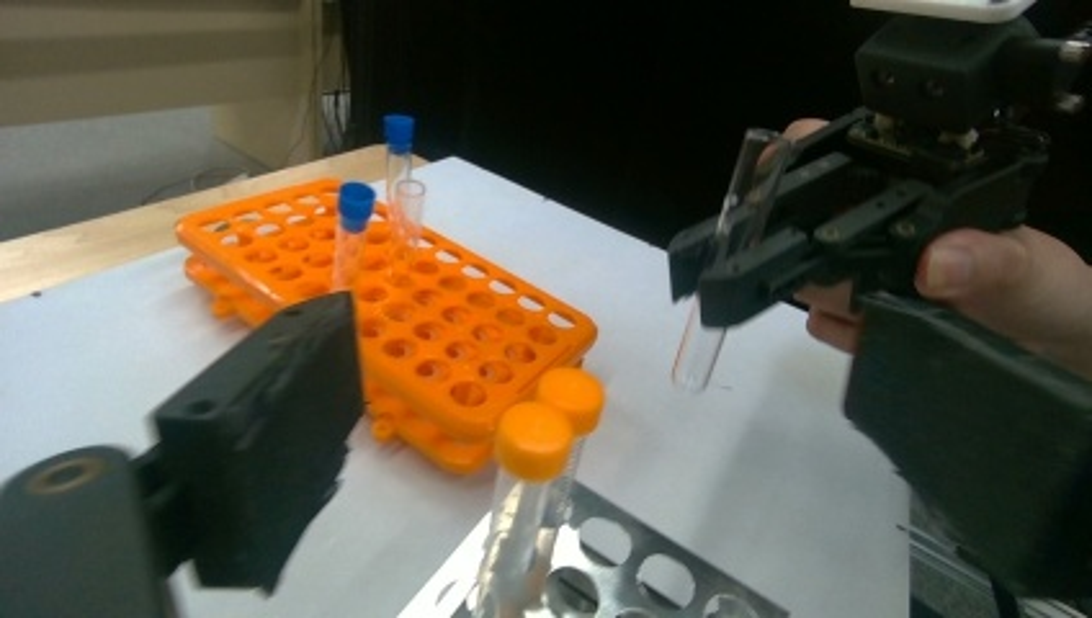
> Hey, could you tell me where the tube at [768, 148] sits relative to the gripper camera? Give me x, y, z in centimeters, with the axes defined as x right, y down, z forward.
6.8, -4.9, 17.0
